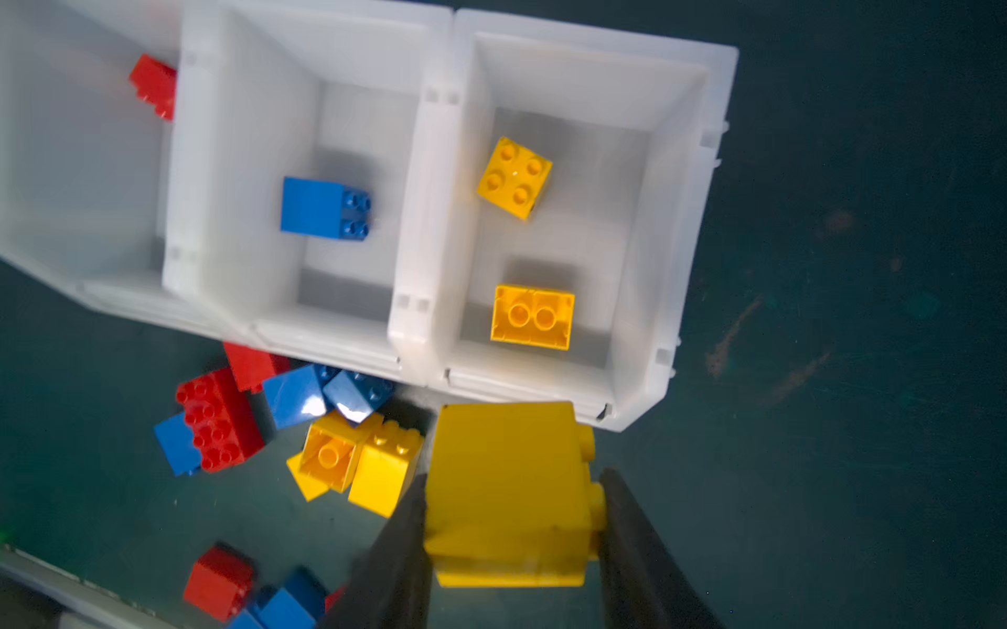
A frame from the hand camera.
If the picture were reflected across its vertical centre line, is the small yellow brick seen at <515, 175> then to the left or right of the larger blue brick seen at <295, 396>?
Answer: Left
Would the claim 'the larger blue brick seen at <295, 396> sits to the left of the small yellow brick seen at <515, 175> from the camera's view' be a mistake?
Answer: No
